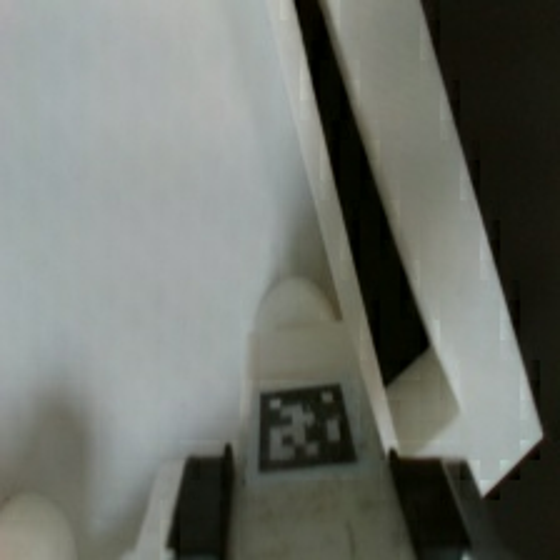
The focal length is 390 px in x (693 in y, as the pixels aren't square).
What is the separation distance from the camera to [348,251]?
136mm

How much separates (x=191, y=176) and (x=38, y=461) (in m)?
0.08

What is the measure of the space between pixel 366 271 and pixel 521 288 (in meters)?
0.06

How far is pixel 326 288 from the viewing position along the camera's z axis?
0.14 m

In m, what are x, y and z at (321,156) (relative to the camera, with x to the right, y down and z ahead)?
(0.012, -0.023, 0.133)

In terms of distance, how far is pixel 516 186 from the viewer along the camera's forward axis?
0.14 m

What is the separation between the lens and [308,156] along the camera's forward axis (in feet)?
0.44

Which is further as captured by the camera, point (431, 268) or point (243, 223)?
point (243, 223)

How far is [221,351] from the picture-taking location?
0.13 meters

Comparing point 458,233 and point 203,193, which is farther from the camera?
point 203,193

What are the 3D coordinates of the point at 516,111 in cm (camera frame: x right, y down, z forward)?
(7.8, -3.1, 13.4)

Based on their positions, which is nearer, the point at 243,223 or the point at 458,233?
the point at 458,233

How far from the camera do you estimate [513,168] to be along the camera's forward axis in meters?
0.14

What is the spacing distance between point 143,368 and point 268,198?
0.05 meters

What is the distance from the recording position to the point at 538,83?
0.435 feet

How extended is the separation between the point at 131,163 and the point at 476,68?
11.7cm

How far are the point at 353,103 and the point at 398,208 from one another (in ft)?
0.07

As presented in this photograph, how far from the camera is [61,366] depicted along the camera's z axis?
0.13 m

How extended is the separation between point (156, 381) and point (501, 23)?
0.433 feet

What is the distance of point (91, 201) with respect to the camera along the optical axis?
5.37 inches

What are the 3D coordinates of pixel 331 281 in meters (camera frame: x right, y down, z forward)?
(0.016, 0.001, 0.136)
